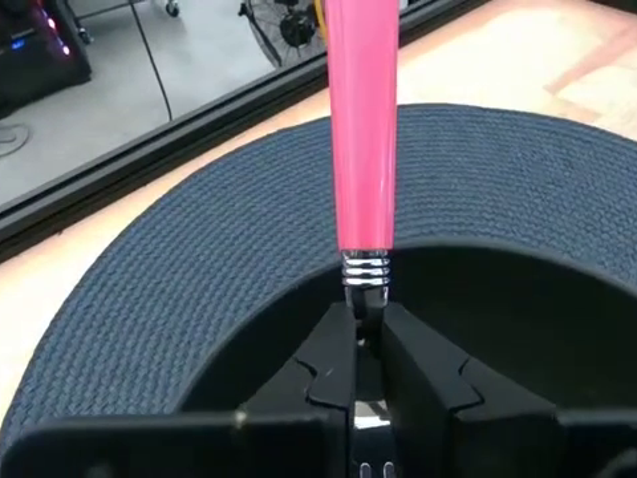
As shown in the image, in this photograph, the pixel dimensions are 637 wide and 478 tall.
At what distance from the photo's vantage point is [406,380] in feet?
0.257

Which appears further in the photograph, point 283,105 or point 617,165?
point 283,105

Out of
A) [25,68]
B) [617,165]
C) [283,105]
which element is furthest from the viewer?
[25,68]

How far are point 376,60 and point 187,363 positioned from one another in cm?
14.3

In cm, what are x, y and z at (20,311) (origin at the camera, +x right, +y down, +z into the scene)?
(-14.3, 3.5, 20.5)

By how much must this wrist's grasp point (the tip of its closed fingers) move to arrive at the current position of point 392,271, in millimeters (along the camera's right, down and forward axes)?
(10, -11, 18)

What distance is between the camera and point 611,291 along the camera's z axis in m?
0.111

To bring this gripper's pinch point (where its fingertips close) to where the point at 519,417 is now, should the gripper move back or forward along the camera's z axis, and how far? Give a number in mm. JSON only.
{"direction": "back", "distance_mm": 67}

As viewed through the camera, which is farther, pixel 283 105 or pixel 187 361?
pixel 283 105

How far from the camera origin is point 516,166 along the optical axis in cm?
24.3

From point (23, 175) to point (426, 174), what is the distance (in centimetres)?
180.0

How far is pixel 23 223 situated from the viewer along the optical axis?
0.228 meters

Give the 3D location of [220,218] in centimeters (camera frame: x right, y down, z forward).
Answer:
(-5.3, -1.1, 23.3)

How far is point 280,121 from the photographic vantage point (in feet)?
0.959

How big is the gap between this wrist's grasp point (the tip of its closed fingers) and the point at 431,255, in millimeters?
31

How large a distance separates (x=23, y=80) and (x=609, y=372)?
2360 mm

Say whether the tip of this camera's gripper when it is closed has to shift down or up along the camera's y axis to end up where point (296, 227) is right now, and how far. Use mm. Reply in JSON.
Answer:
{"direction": "up", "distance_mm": 26}

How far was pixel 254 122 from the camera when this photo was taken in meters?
0.289

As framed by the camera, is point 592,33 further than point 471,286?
Yes

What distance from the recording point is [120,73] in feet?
6.682

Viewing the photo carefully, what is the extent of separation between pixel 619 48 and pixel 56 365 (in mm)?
415

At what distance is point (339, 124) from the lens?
96 millimetres

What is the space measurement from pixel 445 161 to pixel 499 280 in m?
0.140

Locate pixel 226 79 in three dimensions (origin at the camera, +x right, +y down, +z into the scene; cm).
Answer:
(-41.7, -72.4, 195.6)

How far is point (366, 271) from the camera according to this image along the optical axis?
0.329 ft

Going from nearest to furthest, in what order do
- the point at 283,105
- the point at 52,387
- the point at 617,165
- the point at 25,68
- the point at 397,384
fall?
the point at 397,384, the point at 52,387, the point at 617,165, the point at 283,105, the point at 25,68

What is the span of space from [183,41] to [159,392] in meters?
2.379
